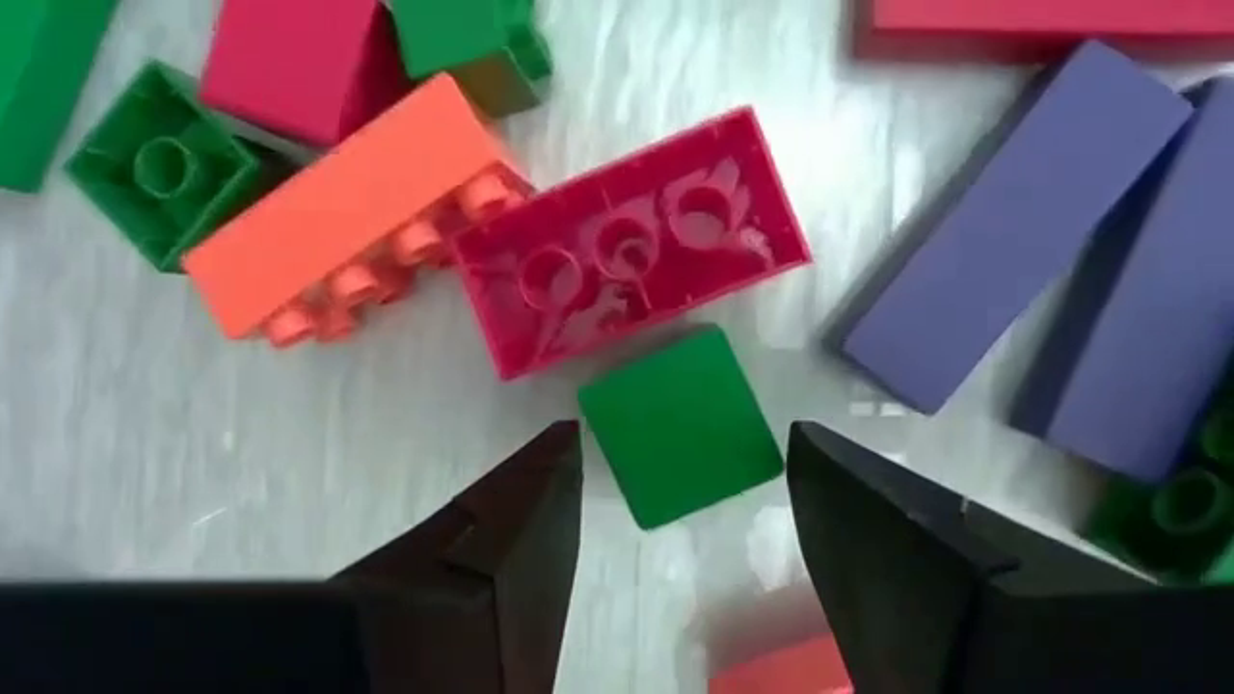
### which direction does the green square block located at (164,170) need to be dragged to reach the long blue block located at (1103,118), right or left?
right

### Quick check: is the long blue block located at (1103,118) less than 4 cm wide? Answer yes or no.
yes

